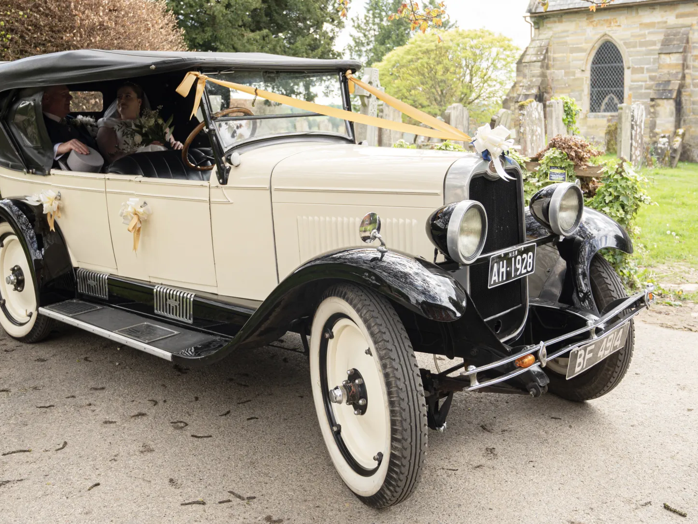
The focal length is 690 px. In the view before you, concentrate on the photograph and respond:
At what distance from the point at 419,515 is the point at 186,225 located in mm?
2038

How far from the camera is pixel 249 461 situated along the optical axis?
3218mm

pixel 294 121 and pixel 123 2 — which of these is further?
pixel 123 2

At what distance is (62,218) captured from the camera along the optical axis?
466 cm

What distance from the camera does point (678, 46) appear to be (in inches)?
722

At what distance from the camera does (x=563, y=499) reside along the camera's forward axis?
114 inches

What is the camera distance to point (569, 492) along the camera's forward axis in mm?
2950

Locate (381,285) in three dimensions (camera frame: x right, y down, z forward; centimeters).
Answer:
(12, 9, 267)

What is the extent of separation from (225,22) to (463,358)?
18363 mm

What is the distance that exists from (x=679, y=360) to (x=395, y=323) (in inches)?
104

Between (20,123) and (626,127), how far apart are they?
9612 mm

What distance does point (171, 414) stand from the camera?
12.2 ft

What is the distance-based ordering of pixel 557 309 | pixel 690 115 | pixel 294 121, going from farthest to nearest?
pixel 690 115 → pixel 294 121 → pixel 557 309

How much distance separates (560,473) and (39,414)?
2.70m

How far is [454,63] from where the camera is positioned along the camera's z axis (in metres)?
23.5

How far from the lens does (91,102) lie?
346 inches

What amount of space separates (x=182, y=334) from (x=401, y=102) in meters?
1.76

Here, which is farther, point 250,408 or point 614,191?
point 614,191

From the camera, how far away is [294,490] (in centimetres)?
297

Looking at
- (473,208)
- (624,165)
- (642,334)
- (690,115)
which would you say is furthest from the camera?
(690,115)

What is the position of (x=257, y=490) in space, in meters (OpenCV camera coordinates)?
(-0.40, 0.98, 2.96)

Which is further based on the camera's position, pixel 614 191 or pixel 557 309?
pixel 614 191

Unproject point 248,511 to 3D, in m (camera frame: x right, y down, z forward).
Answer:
(-0.41, 1.02, 2.80)
